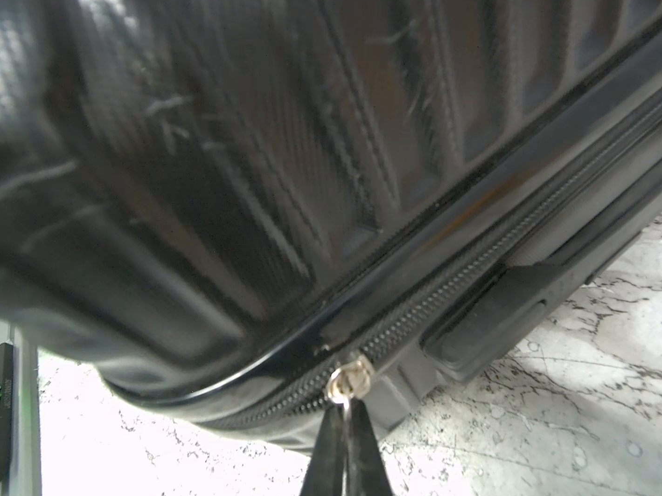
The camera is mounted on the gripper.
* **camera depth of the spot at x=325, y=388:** 94mm
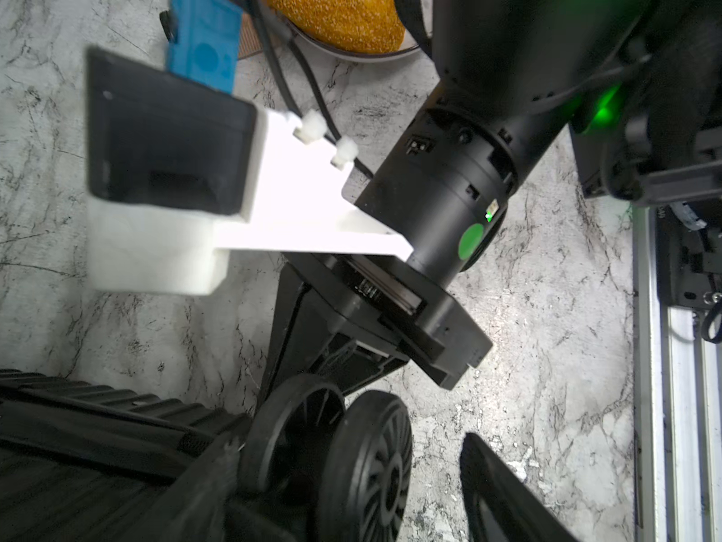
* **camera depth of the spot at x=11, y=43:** 271mm
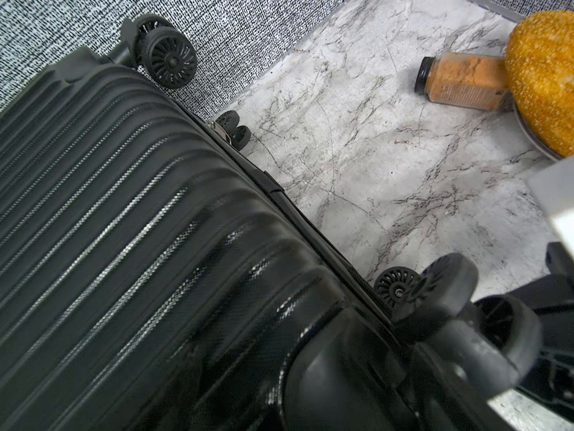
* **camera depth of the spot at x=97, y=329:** 110mm
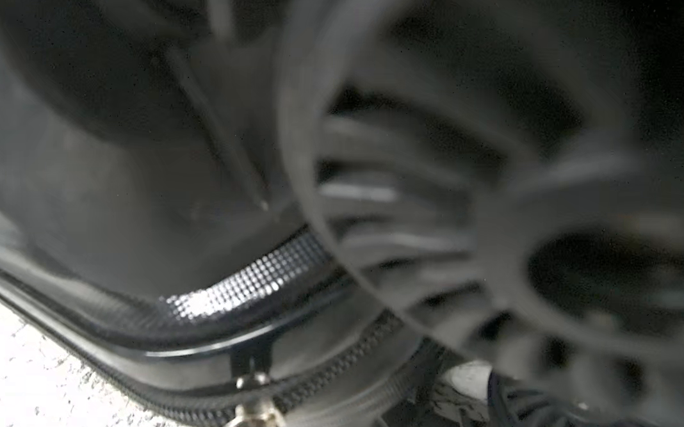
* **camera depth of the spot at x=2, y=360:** 332mm
